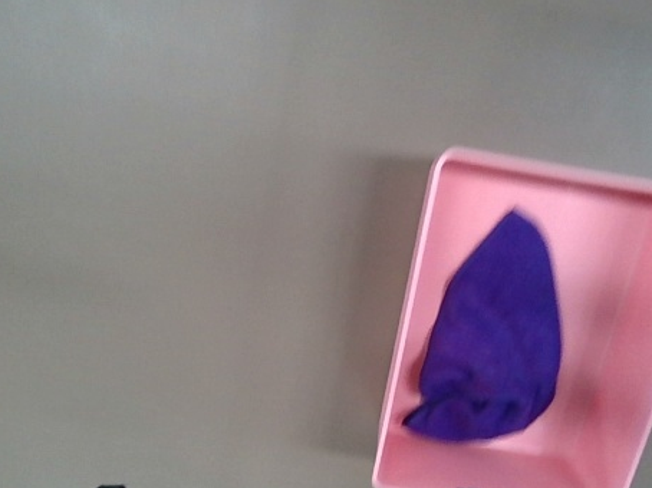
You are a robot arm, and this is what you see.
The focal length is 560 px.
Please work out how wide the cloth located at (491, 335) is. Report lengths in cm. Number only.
13.1

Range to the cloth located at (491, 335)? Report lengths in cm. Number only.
56.1

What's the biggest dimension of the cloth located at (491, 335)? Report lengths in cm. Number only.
23.8

